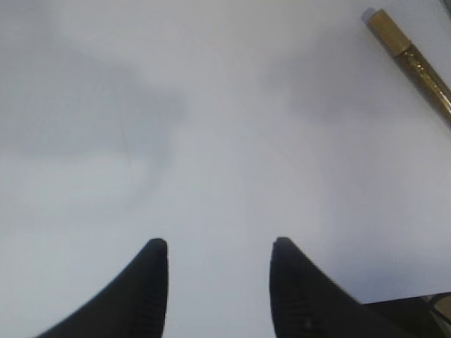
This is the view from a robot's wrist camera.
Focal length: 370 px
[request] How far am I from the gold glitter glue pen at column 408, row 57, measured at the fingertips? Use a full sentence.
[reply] From the end effector fingertips to the gold glitter glue pen at column 408, row 57 it is 20.8 cm.
